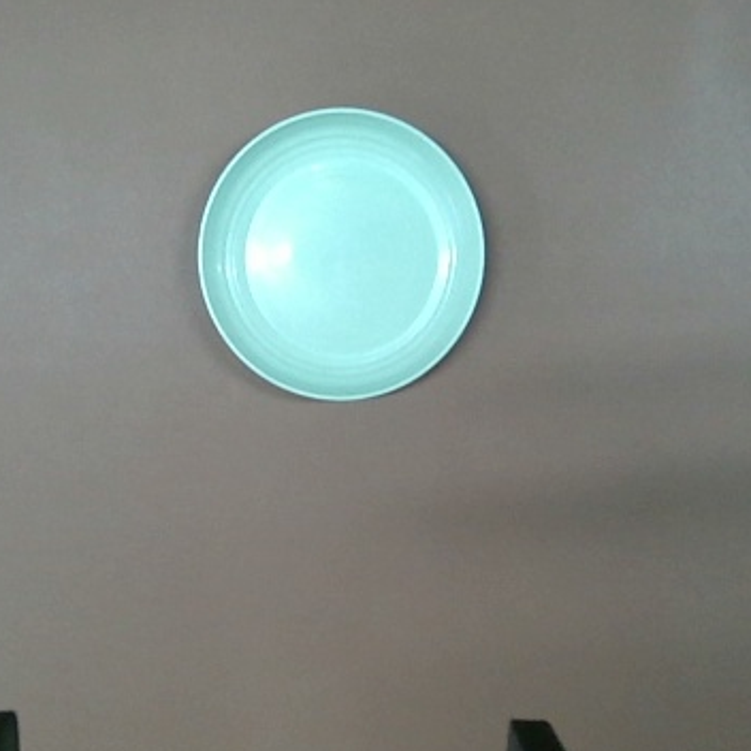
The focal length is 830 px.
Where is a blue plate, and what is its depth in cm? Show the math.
Location: (342, 222)
Edge pixels: (341, 109), (341, 400)
Size in the image = 400 - 109 = 291 px
Real size: about 20.0 cm
Distance = focal length * real size / size in the image = 830 * 20.0 / 291 = 57.0 cm
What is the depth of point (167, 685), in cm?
66.0
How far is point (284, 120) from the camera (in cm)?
56.1
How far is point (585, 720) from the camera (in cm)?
65.4
